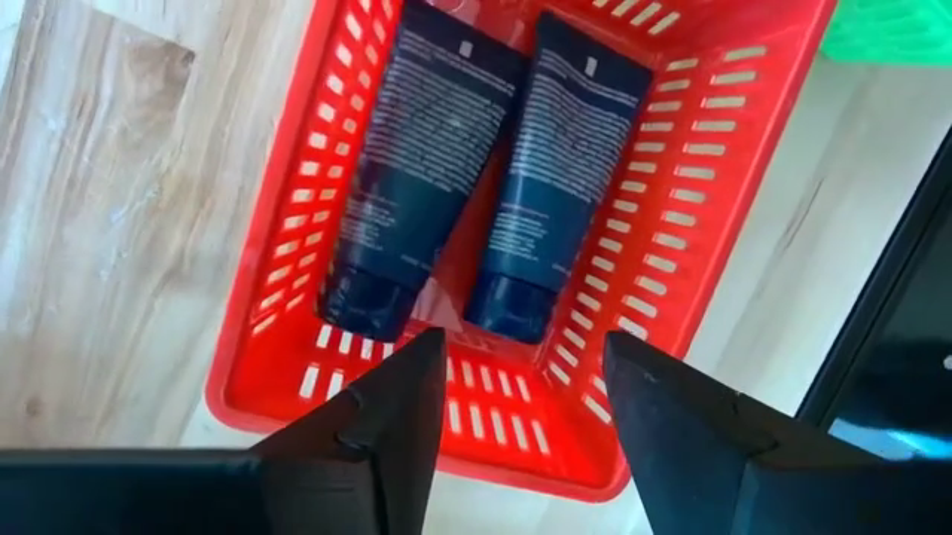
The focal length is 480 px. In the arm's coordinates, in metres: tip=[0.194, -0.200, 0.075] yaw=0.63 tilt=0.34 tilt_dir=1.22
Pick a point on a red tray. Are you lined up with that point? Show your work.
Red tray: at (699, 253)
Going straight down, the gripper lands at: (452, 294)
Offset right in the image ≈ 0.059 m
Offset up in the image ≈ 0.019 m
Image right, in the arm's axes = (cos(yaw), sin(yaw)) = (cos(0.63), sin(0.63)) = (0.808, 0.589)
Image up, in the arm's axes = (-sin(yaw), cos(yaw)) = (-0.589, 0.808)
Move = offset right × image right + offset up × image up = 0.059 × (0.808, 0.589) + 0.019 × (-0.589, 0.808) = (0.036, 0.050) m
New position = tip + move = (0.194, -0.200) + (0.036, 0.050) = (0.230, -0.150) m
Distance to move = √(0.036² + 0.050²) = 0.062 m
Lined up (within 0.02 m)? 0.062 ≥ 0.02, so no
